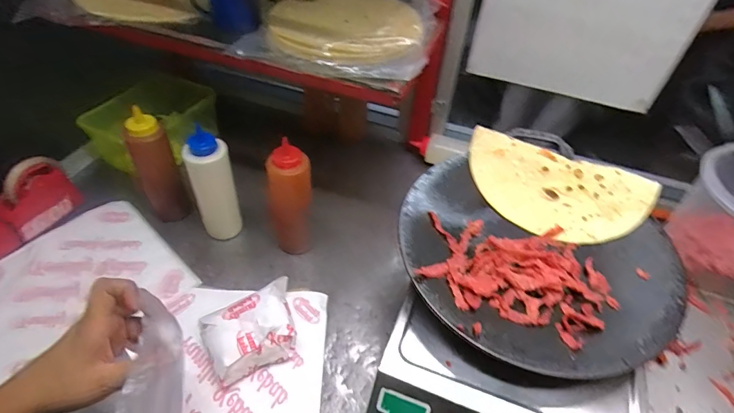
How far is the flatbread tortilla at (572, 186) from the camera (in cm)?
59.1
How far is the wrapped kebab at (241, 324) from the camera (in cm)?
57.7
